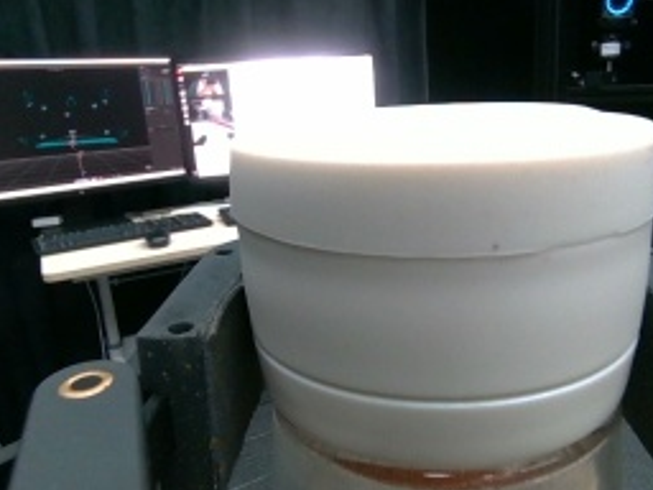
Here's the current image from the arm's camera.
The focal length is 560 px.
Could you check if the spot at pixel (151, 70) is closer to the camera than 0.7 metres?
A. Yes
B. No
B

From the camera's point of view, is the spot at pixel (649, 14) more than 0.5 metres away?
A. Yes
B. No
A

How far away from the viewer does the spot at pixel (503, 19) sit?
A. 0.67 metres
B. 1.37 metres
C. 2.79 metres
D. 5.70 metres
B

the spot at pixel (93, 340) or the spot at pixel (62, 144) nearer to camera
A. the spot at pixel (93, 340)
B. the spot at pixel (62, 144)
B

does the spot at pixel (14, 128) exceed 2.7 metres in distance from the camera
A. No
B. Yes
A

How far from the camera would you say the spot at pixel (281, 19) is?
A. 1.26 metres
B. 1.79 metres
B

Using depth, how far is the spot at pixel (151, 70) from the spot at pixel (281, 19)?
A. 0.49 metres
B. 1.68 metres
C. 0.91 metres
A

